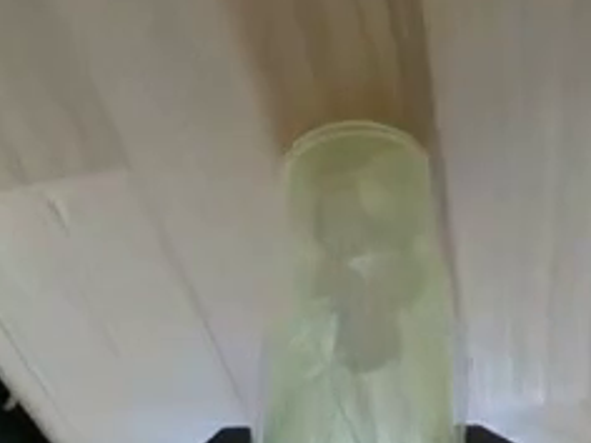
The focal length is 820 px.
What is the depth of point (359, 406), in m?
0.091
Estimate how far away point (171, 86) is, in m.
0.114
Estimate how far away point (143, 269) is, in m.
0.141
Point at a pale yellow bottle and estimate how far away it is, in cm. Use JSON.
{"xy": [354, 329], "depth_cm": 9.6}
